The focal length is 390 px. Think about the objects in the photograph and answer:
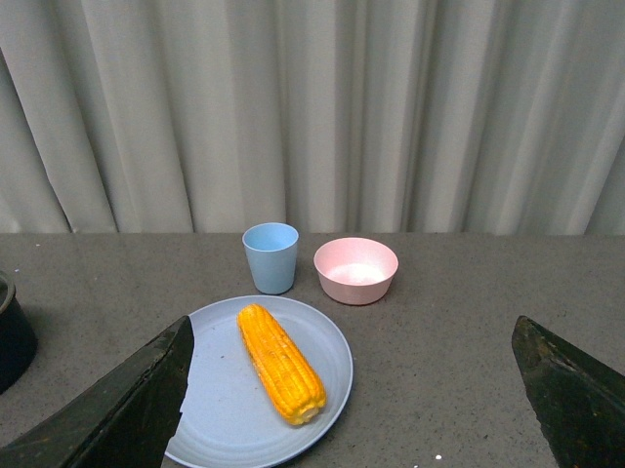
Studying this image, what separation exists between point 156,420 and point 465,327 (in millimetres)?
485

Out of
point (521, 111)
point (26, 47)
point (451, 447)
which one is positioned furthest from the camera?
point (521, 111)

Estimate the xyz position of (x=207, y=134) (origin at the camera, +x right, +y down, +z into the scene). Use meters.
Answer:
(-0.171, -0.171, 0.632)

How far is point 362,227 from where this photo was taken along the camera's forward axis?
29.52 inches

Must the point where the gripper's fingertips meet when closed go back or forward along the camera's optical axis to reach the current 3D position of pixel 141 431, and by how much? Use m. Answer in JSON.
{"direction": "back", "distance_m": 0.025}

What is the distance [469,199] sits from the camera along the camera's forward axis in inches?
28.31

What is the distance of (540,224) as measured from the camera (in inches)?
28.58

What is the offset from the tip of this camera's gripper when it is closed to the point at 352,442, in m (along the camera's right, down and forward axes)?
(0.029, 0.171, 0.266)

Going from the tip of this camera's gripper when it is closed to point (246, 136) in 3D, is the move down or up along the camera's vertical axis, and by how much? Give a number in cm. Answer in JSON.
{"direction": "up", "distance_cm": 18.6}

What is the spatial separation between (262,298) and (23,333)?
28.0 centimetres

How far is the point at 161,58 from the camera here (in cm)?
57.7

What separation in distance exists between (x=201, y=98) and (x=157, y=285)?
0.295 meters

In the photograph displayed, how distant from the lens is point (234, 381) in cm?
42.3

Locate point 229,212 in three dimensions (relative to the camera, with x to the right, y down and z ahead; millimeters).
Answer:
(-150, -49, 707)

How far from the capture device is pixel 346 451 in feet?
1.178

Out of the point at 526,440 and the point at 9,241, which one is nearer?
the point at 526,440

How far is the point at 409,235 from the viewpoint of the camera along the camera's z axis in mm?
717

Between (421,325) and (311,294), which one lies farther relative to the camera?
(311,294)

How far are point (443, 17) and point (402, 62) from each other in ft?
0.287

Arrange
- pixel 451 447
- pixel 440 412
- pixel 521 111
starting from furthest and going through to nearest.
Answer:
pixel 521 111 > pixel 440 412 > pixel 451 447

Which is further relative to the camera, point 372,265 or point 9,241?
point 9,241

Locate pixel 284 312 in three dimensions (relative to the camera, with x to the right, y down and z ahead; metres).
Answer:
(-0.036, 0.096, 0.504)

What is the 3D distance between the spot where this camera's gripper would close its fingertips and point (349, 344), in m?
0.392

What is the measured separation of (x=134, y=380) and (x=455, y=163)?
0.667 meters

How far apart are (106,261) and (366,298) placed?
0.432 m

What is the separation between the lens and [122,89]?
574 mm

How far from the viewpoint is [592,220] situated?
0.710 metres
